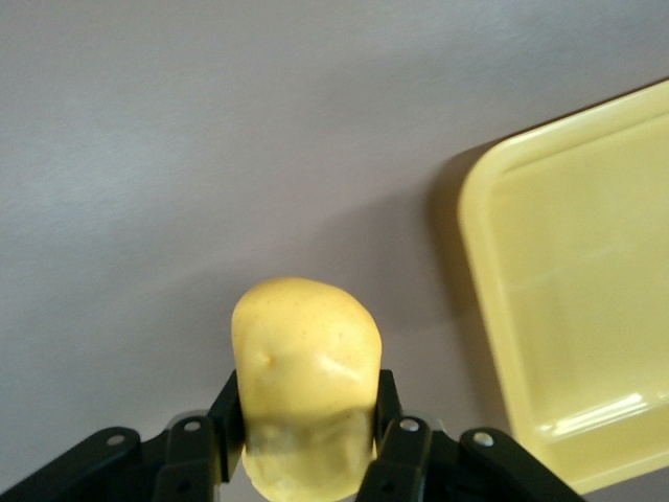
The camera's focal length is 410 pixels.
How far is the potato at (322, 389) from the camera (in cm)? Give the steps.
Physical size ≈ 4.6 cm
Opposite edges: (237, 389), (376, 389)
Size in the image = 376 - 237 = 139 px
Depth = focal length * physical size / size in the image = 410 * 4.6 / 139 = 13.6 cm
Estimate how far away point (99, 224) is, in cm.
23.0
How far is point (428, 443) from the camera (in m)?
0.108
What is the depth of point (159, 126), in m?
0.218
